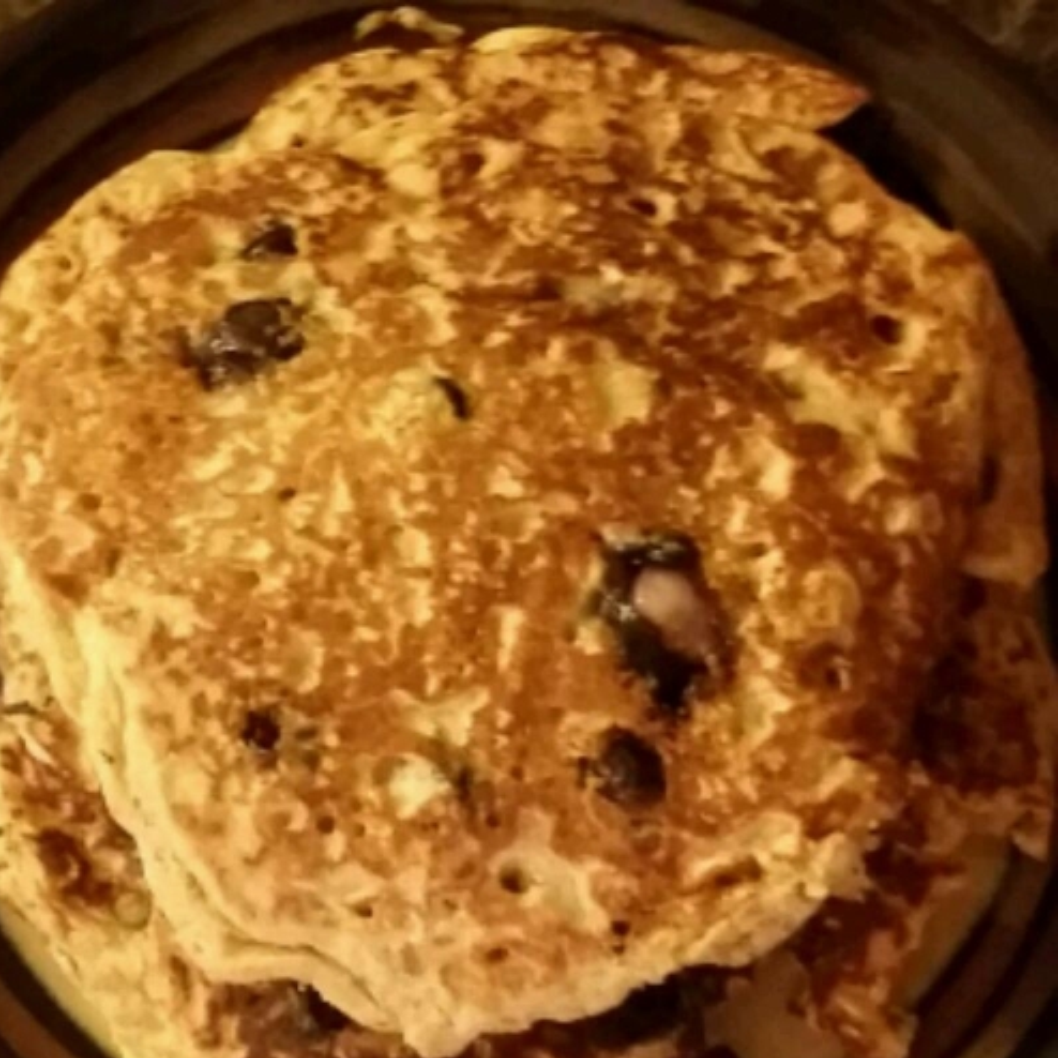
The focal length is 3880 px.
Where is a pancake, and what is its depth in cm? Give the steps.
Location: (476, 566)
Opposite edges: (82, 729), (990, 292)
Span in pixels = √((990 − 82)² + (729 − 292)²) = 1008 px
Physical span ≈ 13.3 cm
Distance = focal length × physical span ÷ span in pixels = 3880 × 13.3 ÷ 1008 = 51.2 cm
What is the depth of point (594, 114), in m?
0.546
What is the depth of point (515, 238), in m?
0.529
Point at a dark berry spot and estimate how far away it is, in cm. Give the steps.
Location: (643, 630)
Opposite edges: (639, 540), (667, 709)
Span in pixels = √((667 − 639)² + (709 − 540)²) = 171 px
Physical span ≈ 2.2 cm
Distance = focal length × physical span ÷ span in pixels = 3880 × 2.2 ÷ 171 = 49.9 cm
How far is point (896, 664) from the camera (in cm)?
50.5
